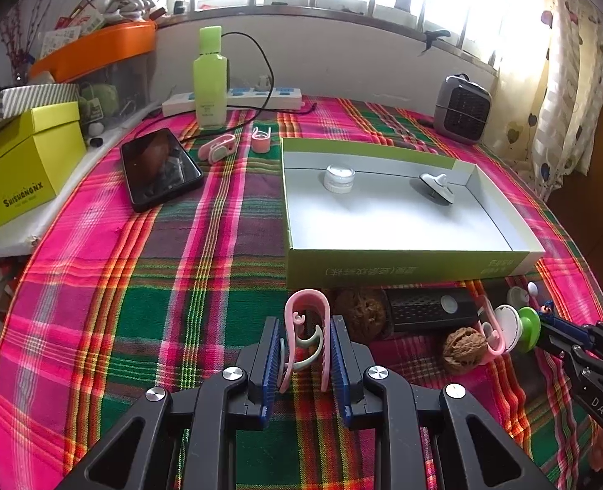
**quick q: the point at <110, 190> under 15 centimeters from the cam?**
no

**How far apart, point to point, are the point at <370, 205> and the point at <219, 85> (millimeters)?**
Roughly 259 millimeters in a straight line.

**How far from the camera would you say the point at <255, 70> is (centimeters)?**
About 49.6 centimeters.

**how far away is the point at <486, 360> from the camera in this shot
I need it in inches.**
4.7 inches, roughly.

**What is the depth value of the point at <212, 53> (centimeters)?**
25.2 centimeters or so.

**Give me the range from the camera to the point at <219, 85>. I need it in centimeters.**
The camera is 28.7 centimeters from the point at <219, 85>.

